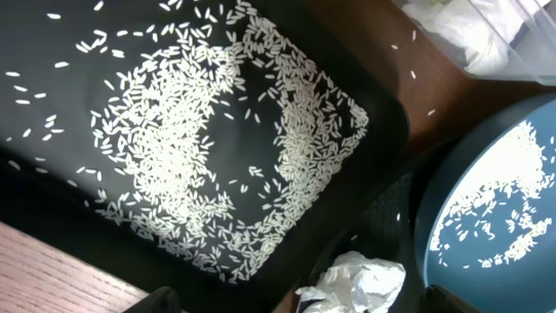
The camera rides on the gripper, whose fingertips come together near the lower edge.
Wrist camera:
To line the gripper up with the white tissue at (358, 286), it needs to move 4.4 cm right.
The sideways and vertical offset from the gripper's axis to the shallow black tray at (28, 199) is 16.1 cm left and 2.1 cm down.
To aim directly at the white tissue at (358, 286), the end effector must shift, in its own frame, down.
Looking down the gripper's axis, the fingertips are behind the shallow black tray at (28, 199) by 10.1 cm.
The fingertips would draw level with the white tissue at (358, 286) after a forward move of 11.9 cm.
